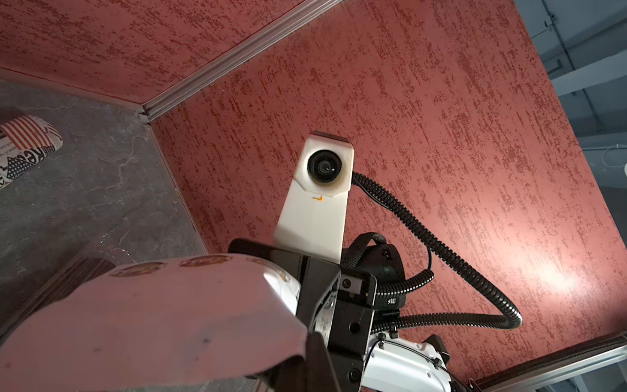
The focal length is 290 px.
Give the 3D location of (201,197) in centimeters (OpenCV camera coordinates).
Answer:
(-32.6, 0.2, 82.6)

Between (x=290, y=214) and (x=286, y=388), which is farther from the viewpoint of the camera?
(x=290, y=214)

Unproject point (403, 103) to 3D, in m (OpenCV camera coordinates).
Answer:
(0.225, -0.220, 0.730)

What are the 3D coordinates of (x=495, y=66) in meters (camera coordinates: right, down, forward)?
(0.433, -0.290, 0.689)

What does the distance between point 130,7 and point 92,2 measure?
0.177 ft

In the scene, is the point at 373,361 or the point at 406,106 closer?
the point at 373,361

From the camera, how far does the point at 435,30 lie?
698 millimetres

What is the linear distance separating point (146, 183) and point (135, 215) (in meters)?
0.093

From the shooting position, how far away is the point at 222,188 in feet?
2.673

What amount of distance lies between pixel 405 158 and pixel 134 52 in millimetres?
651

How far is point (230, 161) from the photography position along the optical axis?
80.3cm

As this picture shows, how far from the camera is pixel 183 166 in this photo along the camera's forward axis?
82.2 centimetres

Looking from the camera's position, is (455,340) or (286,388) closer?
(286,388)

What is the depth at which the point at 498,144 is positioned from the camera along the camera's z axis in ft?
2.330

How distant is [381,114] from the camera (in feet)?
2.425

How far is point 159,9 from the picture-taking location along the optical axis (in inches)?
19.46

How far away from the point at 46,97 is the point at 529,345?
117.0cm

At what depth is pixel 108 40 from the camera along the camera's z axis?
50.1 centimetres

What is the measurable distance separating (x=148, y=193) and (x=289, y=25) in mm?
515

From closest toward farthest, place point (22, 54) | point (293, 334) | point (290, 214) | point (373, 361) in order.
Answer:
point (293, 334), point (290, 214), point (373, 361), point (22, 54)

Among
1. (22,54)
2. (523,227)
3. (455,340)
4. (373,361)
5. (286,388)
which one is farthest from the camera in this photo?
(455,340)

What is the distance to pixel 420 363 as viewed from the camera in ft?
1.197

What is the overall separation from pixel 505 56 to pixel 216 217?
32.74 inches
